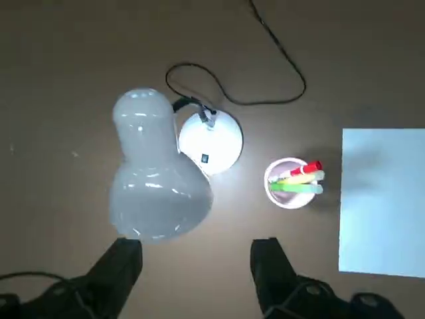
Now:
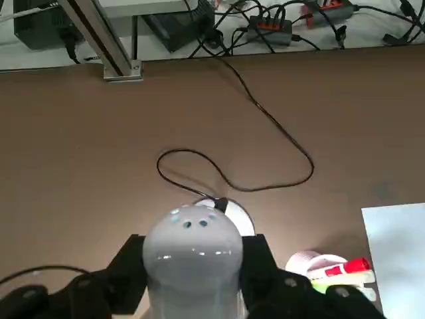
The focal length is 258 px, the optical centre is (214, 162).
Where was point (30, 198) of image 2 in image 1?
[67, 100]
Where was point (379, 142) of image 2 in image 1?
[375, 66]
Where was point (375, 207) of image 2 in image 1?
[355, 127]
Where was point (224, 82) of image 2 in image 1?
out of view
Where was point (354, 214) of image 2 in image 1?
[334, 132]
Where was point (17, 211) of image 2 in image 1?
[59, 110]
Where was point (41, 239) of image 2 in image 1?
[78, 133]
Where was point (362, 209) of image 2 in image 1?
[343, 129]
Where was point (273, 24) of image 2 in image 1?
out of view
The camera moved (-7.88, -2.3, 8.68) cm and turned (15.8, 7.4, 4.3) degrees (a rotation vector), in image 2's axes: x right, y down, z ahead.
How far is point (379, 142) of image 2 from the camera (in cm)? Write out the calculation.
Same point in image 1: (375, 66)
Lens distortion: small
With the camera's turn undone = (375, 66) rotated by (-15.8, -7.4, -4.3) degrees = (320, 136)
Shift in x = 320 - 379 = -59 px
Pixels from centre = 320 - 214 = 106 px
Depth = (focal length * move right - pixels from centre * move ahead) / shift = (258 * (-7.88) - 106 * 8.68) / (-59) = (-2033.04 - 920.08) / (-59) = -2953.12 / (-59) = 50.1 cm
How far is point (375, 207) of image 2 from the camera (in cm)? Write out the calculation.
Same point in image 1: (355, 127)
Lens distortion: small
With the camera's turn undone = (355, 127) rotated by (-15.8, -7.4, -4.3) degrees = (314, 190)
Shift in x = 314 - 375 = -61 px
Pixels from centre = 314 - 214 = 100 px
Depth = (focal length * move right - pixels from centre * move ahead) / shift = (258 * (-7.88) - 100 * 8.68) / (-61) = (-2033.04 - 868) / (-61) = -2901.04 / (-61) = 47.6 cm
